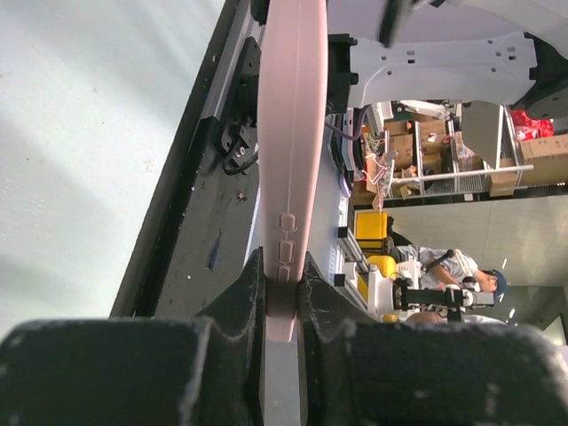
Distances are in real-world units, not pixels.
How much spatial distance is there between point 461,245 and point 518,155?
4.548ft

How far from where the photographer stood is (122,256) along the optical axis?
0.908 ft

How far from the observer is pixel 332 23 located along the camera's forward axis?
691mm

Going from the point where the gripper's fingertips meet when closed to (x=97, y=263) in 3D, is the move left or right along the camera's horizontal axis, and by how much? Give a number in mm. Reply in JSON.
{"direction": "left", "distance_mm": 139}

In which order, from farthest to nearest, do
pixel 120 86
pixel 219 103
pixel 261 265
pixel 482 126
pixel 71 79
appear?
pixel 482 126 → pixel 219 103 → pixel 120 86 → pixel 71 79 → pixel 261 265

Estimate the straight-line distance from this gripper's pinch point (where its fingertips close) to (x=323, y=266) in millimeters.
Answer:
603

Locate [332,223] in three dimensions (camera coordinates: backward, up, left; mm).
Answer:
(-818, -18, -106)

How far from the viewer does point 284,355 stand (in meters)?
0.11

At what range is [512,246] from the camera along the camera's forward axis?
14.702ft

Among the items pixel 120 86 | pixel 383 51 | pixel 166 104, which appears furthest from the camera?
pixel 383 51

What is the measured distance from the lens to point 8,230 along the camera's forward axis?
0.669 feet

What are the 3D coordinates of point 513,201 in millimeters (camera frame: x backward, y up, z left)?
(-4179, 178, -2753)

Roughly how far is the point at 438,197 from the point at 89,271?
479.4 centimetres

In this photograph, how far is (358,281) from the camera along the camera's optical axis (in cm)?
97.1

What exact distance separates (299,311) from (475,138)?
1.17m

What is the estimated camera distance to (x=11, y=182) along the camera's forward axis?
20.7 cm

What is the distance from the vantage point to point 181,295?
33.2 centimetres

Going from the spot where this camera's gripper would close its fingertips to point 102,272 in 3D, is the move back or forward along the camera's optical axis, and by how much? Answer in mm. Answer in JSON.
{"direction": "forward", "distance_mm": 111}

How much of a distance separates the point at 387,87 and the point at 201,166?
0.729 ft

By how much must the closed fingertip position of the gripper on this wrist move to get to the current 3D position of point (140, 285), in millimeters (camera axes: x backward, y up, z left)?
(-147, -42, 124)

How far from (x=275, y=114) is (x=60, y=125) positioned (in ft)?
0.77

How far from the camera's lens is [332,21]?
69.0cm

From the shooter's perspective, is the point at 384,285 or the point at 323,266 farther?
the point at 384,285

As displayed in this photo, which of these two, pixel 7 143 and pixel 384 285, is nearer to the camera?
pixel 7 143

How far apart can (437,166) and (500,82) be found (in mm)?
4562

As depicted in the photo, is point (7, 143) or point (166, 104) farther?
point (166, 104)

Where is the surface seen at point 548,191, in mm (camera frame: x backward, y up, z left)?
(-4041, 288, -3073)
